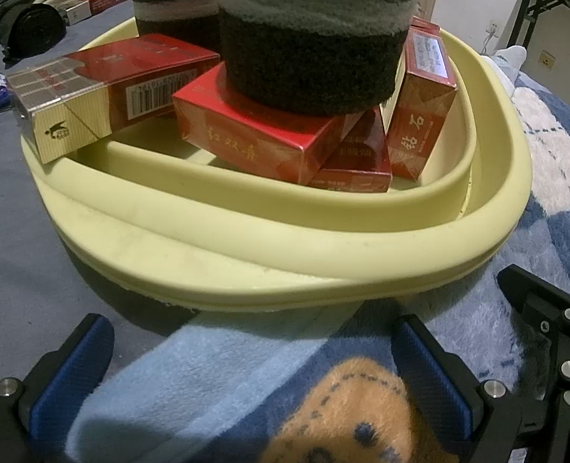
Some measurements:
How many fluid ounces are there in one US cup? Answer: There are 8 fluid ounces in one US cup.
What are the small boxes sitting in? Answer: A plastic basin
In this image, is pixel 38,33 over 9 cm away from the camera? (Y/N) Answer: Y
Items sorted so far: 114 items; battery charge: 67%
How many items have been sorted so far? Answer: 114 items
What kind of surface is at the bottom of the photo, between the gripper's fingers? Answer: A soft, patterned blue fabric
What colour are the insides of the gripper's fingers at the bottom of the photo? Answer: Blue
